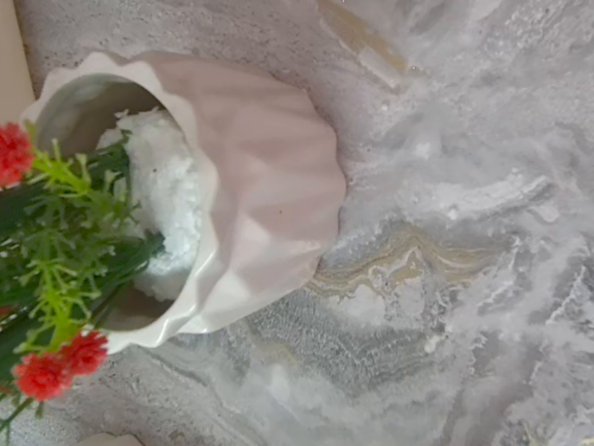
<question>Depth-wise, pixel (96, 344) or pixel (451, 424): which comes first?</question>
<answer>pixel (96, 344)</answer>
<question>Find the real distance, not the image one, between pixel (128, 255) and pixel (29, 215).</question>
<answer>about 35 millimetres</answer>
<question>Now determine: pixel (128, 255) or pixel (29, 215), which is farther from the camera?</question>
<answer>pixel (128, 255)</answer>
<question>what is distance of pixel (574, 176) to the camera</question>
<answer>about 189 millimetres</answer>
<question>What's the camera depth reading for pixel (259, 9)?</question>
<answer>about 239 millimetres</answer>
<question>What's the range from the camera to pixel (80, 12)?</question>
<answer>about 286 millimetres</answer>
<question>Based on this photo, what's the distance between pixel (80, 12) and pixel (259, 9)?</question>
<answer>about 100 millimetres</answer>
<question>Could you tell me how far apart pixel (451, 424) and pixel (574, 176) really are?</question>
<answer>about 99 millimetres</answer>
